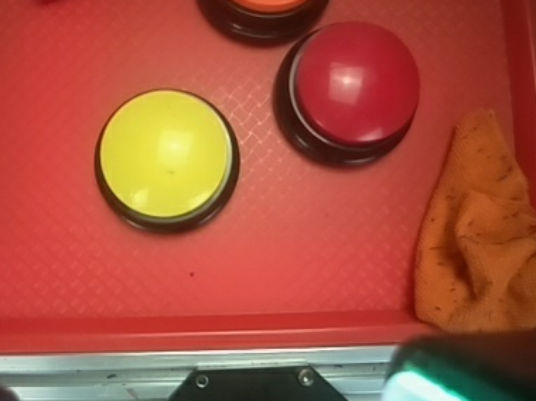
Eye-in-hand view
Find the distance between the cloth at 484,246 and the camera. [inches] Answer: 10.3 in.
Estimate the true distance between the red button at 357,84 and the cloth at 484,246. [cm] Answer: 11.8 cm.
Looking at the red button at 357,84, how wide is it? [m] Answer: 0.072 m.
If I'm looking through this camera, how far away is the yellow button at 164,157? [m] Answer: 0.251 m.
